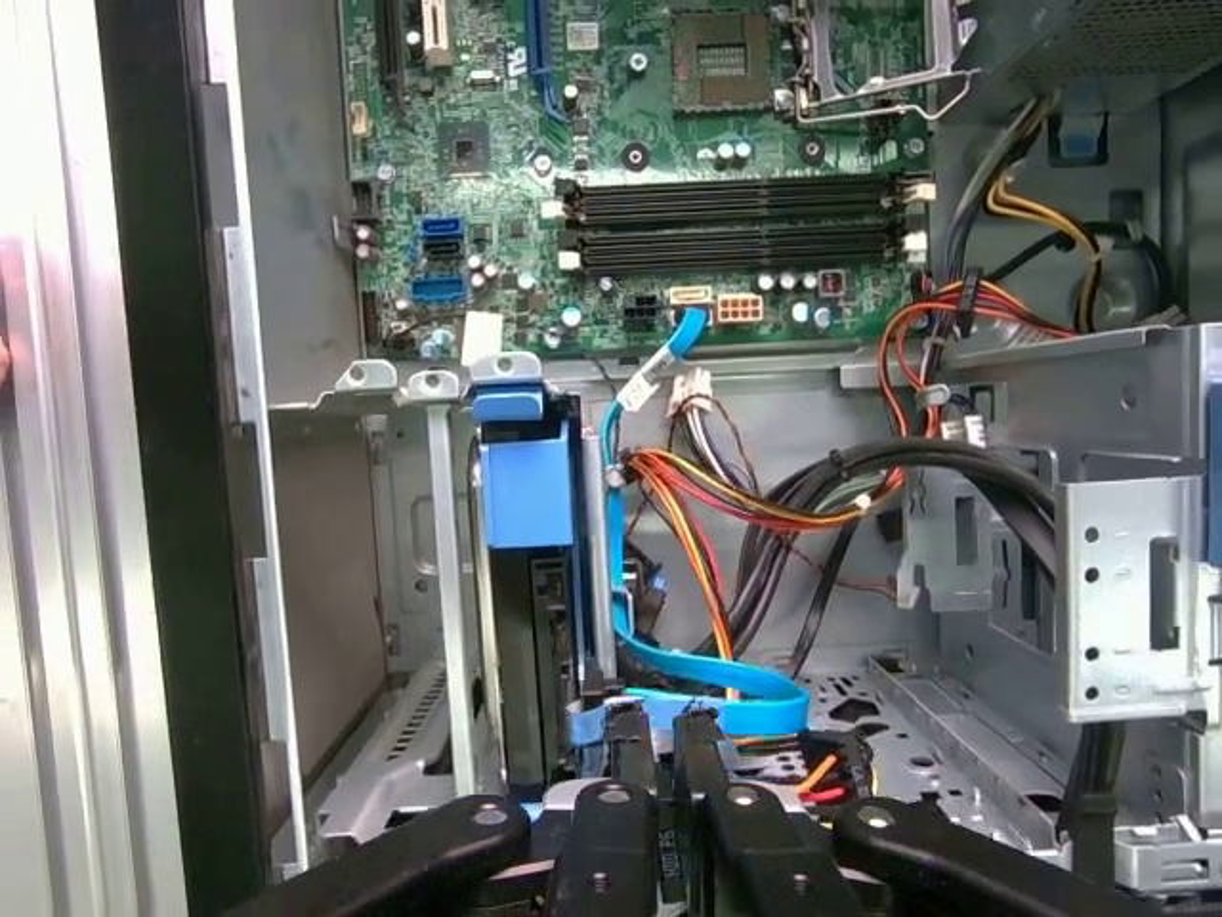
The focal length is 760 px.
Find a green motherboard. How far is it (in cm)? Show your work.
Position in the image: (579, 170)
Edge pixels: (354, 179), (905, 179)
Apparent span = 905 - 354 = 551 px
Physical span: about 23.1 cm
Depth = focal length * physical span / apparent span = 760 * 23.1 / 551 = 31.9 cm
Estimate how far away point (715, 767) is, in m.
0.12
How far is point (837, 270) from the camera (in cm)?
31.9
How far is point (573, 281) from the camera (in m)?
0.32
